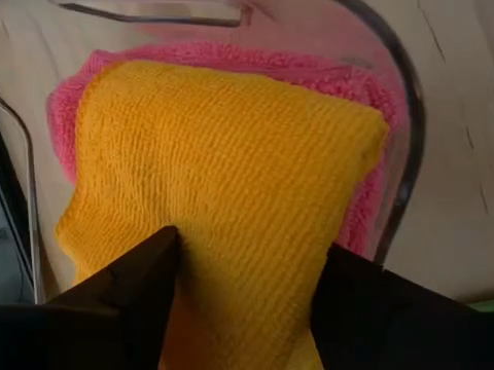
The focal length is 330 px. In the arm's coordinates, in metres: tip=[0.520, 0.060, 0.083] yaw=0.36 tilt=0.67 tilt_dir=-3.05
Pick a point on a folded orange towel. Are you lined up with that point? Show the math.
Folded orange towel: at (217, 154)
Spot straight below the gripper: (240, 246)
Error right in the picture ≈ 0.000 m
Error up in the picture ≈ 0.030 m
Picture right, in the arm's axes = (cos(yaw), sin(yaw)) = (cos(0.36), sin(0.36)) = (0.936, 0.352)
Picture up, in the arm's axes = (-sin(yaw), cos(yaw)) = (-0.352, 0.936)
Move = error right × picture right + error up × picture up = 0.000 × (0.936, 0.352) + 0.030 × (-0.352, 0.936) = (-0.011, 0.028) m
New position = tip + move = (0.520, 0.060) + (-0.011, 0.028) = (0.509, 0.088) m
Distance to move = √((-0.011)² + 0.028²) = 0.030 m
Lined up (within 0.02 m)? 0.030 ≥ 0.02, so no
